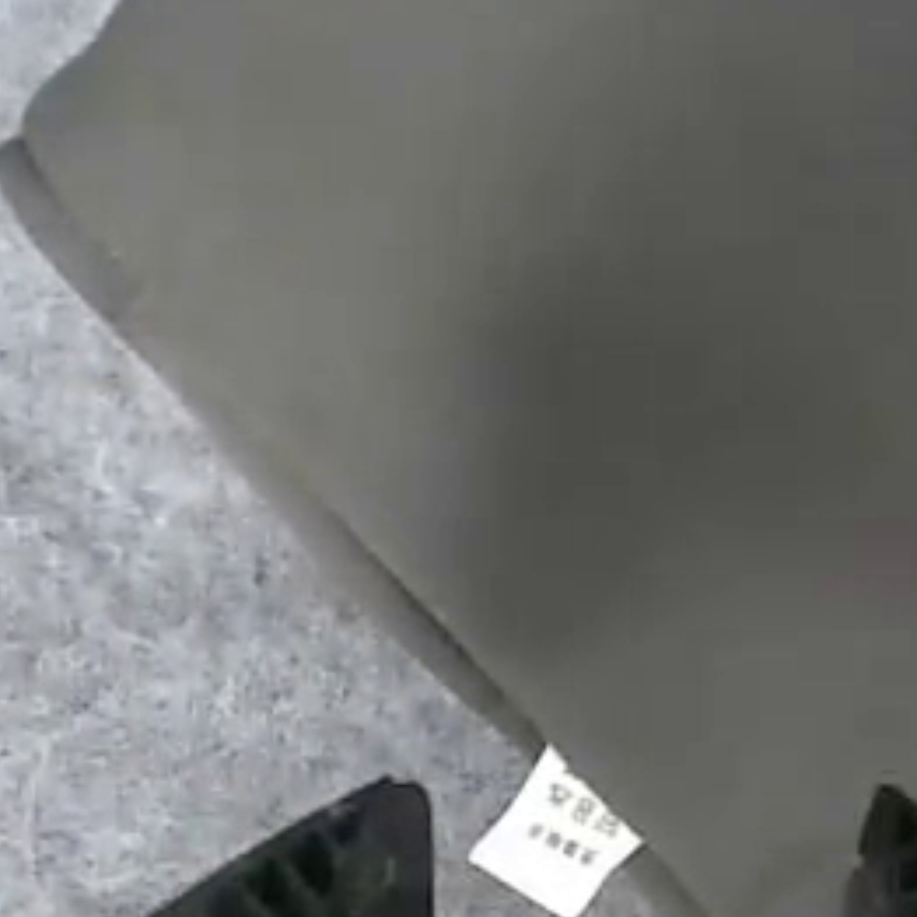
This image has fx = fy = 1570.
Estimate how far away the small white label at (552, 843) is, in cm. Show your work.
Physical size ≈ 1.2 cm
Endpoints: (517, 886), (594, 795)
Apparent size = √((594 - 517)² + (886 - 795)²) = 119 px
Distance from the camera = focal length × physical size / apparent size = 1570 × 1.2 / 119 = 15.8 cm
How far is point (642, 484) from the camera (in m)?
0.148
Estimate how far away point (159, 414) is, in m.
0.203
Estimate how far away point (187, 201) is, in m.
0.140
